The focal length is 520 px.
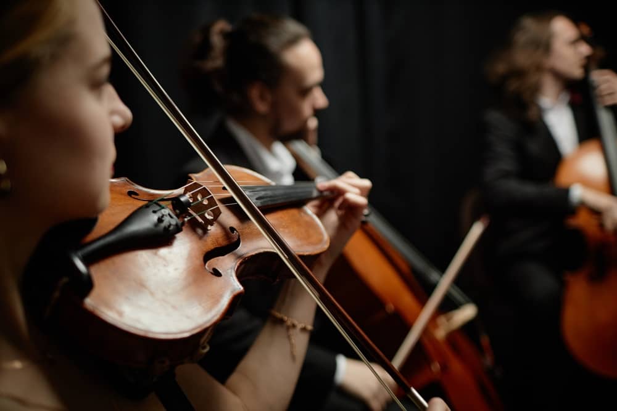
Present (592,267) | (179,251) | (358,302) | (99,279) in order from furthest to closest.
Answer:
(592,267) > (358,302) > (179,251) > (99,279)

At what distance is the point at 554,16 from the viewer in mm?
1765

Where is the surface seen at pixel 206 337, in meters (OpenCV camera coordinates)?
(-0.09, 0.11, 0.45)

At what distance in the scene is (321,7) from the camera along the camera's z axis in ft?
6.10

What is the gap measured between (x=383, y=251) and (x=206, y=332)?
0.78m

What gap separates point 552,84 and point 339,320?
1.55 m

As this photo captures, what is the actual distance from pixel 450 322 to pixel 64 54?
1045 millimetres

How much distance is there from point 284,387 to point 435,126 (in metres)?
1.78

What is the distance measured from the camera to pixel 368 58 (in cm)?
200

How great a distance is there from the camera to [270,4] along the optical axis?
1759 millimetres

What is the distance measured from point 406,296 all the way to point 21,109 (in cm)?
89

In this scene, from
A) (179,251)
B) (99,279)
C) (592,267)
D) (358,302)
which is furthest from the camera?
(592,267)

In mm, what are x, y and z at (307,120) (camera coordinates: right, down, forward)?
(-2, -209, 1286)

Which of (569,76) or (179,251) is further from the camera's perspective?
(569,76)

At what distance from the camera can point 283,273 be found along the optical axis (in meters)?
0.62

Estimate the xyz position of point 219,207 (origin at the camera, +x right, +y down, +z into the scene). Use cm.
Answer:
(-10, 0, 58)

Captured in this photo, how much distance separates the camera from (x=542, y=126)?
1699 millimetres

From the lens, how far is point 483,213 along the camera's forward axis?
5.73ft

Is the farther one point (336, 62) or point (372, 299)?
point (336, 62)

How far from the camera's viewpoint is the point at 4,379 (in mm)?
423

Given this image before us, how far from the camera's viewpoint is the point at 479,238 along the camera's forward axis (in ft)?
5.53

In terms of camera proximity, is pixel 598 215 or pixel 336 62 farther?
pixel 336 62

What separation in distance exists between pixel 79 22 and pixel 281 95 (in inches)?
33.9
